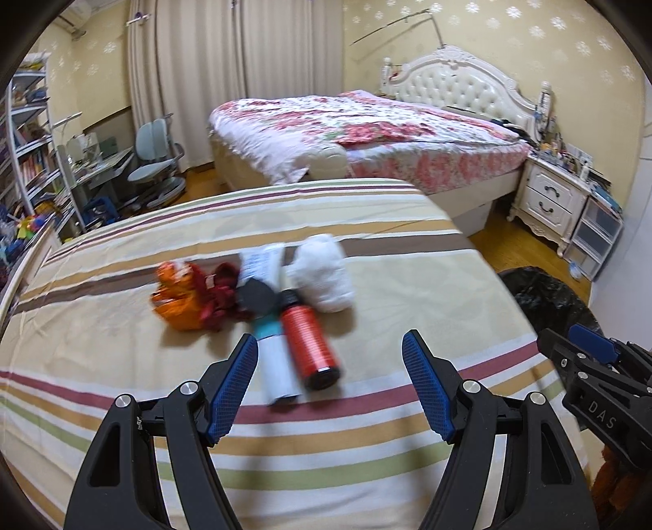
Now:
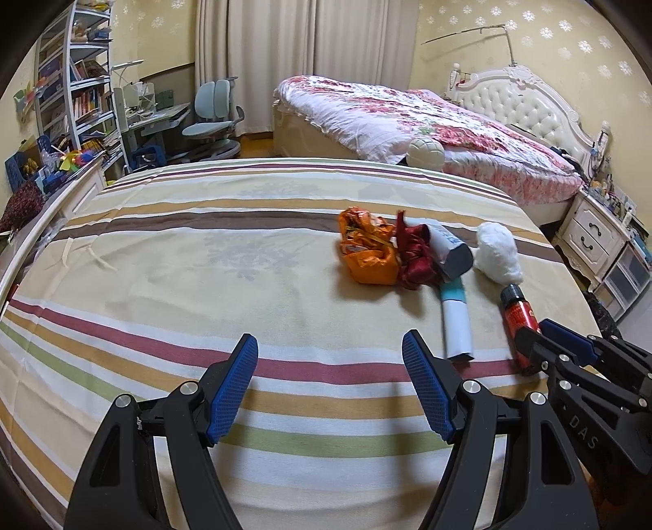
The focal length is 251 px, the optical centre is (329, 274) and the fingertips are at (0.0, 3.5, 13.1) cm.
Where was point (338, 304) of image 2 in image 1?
[159, 352]
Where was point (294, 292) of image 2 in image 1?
[135, 344]
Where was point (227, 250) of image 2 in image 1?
[107, 312]
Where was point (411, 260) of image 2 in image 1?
[207, 304]
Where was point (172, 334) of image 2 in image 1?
[74, 383]
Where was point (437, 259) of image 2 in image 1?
[237, 297]
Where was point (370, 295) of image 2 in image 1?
[183, 341]
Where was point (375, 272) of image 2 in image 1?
[180, 320]
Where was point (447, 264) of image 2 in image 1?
[247, 301]
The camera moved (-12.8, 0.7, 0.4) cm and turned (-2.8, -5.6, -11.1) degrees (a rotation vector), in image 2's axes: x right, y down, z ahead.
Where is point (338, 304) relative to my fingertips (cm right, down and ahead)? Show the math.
Same point in image 1: (159, 352)
Lens distortion: too large to triangulate
Depth ≈ 16.3 cm
Right of the camera = (x − centre x) × depth ÷ focal length = (338 − 329) × 16.3 ÷ 251 = 0.6 cm
Down from the camera = (y − centre y) × depth ÷ focal length = (304 − 274) × 16.3 ÷ 251 = 1.9 cm
Offset = (right, down, depth) − fingertips = (0.6, 1.9, 16.3) − (0.0, 3.5, 13.1) = (0.6, -1.6, 3.2) cm
Between the fingers? no
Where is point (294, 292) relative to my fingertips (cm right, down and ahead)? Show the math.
Same point in image 1: (135, 344)
Lens distortion: too large to triangulate
Depth ≈ 16.9 cm
Right of the camera = (x − centre x) × depth ÷ focal length = (294 − 329) × 16.9 ÷ 251 = -2.4 cm
Down from the camera = (y − centre y) × depth ÷ focal length = (292 − 274) × 16.9 ÷ 251 = 1.2 cm
Offset = (right, down, depth) − fingertips = (-2.4, 1.2, 16.9) − (0.0, 3.5, 13.1) = (-2.4, -2.3, 3.8) cm
Between the fingers? no
